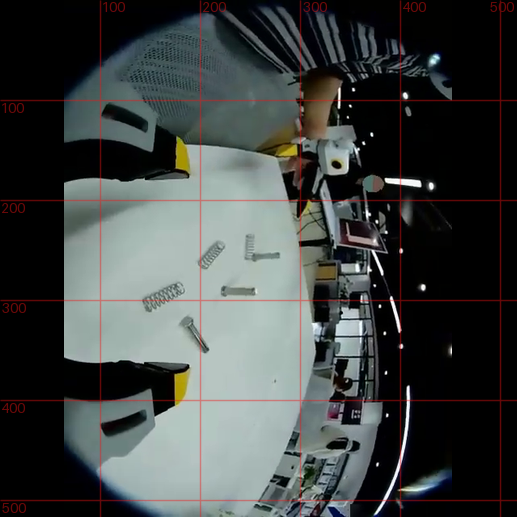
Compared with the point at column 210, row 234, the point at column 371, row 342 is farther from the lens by 4.052 m.
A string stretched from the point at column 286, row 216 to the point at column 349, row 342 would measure 5.603 m.
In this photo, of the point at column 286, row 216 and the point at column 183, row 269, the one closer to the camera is the point at column 183, row 269.
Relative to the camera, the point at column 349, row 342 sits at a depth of 4.649 m.
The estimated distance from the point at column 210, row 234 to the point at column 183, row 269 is 0.075 m.
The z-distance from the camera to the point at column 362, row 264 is 5.082 m.
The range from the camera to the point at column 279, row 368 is 0.467 m.
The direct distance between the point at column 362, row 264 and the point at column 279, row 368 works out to 5.755 m.
